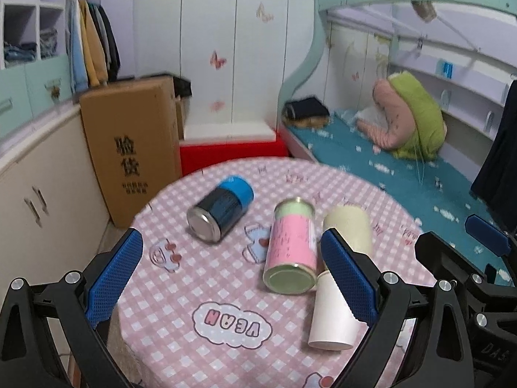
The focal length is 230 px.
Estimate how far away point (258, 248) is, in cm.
32.9
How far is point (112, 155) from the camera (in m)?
1.003
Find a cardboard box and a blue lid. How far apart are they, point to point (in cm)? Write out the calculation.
Cardboard box: at (128, 118), depth ~ 92.1 cm
Blue lid: at (234, 184), depth ~ 37.0 cm
Difference across the image ~ 53.1 cm
Depth difference = 92.1 - 37.0 = 55.1 cm
Distance = sqrt(difference across the image**2 + depth difference**2) = sqrt(53.1**2 + 55.1**2) = 76.5 cm
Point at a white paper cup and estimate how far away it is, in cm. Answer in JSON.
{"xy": [334, 325], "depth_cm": 16.7}
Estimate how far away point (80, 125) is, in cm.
89.6
